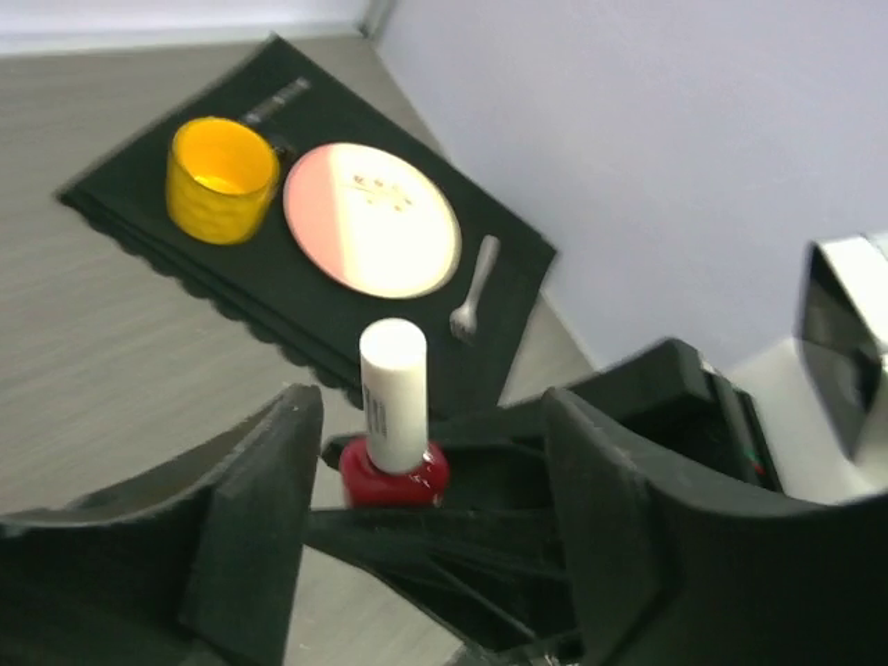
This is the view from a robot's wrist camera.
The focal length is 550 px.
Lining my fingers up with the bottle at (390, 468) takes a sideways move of 1.2 centimetres left.
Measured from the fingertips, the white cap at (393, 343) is 3.4 centimetres away.
